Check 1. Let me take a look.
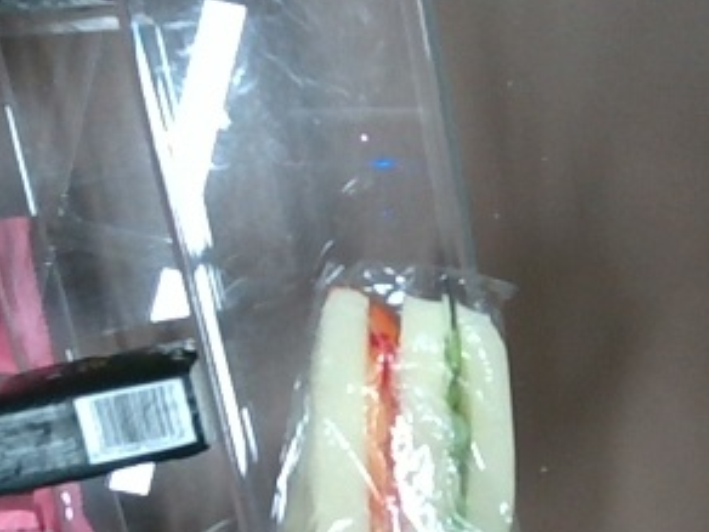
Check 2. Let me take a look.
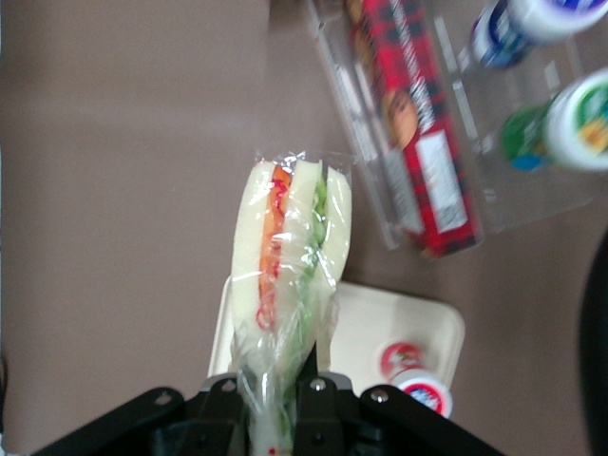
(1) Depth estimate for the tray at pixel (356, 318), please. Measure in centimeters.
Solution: 40.8 cm
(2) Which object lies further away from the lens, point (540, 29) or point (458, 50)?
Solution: Point (458, 50)
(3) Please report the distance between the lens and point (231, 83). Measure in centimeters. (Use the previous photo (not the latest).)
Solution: 26.7 cm
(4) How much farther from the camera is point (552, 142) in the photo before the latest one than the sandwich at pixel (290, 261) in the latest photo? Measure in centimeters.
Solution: 23.3 cm
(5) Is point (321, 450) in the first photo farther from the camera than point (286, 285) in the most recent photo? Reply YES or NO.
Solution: YES
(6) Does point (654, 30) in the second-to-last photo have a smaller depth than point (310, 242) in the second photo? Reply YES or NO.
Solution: NO
